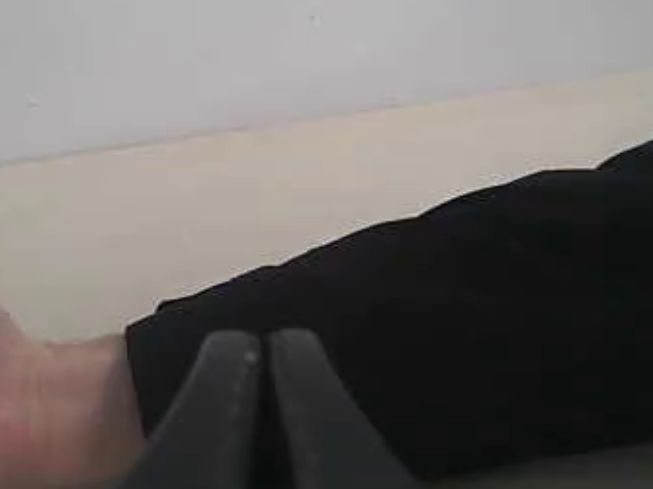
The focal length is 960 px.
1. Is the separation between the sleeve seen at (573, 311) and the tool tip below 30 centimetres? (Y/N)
Y.
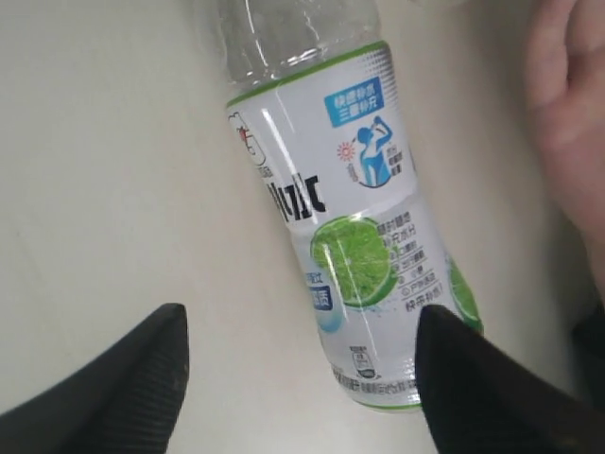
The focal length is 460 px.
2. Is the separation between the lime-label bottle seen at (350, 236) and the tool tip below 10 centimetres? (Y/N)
Y.
